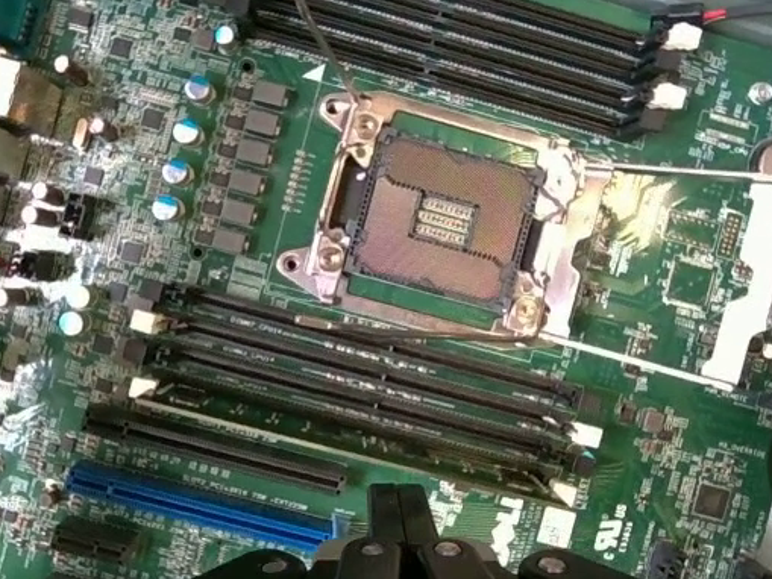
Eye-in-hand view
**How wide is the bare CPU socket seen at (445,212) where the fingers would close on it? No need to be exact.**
6 cm.

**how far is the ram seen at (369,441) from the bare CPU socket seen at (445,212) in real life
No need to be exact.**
8 cm.

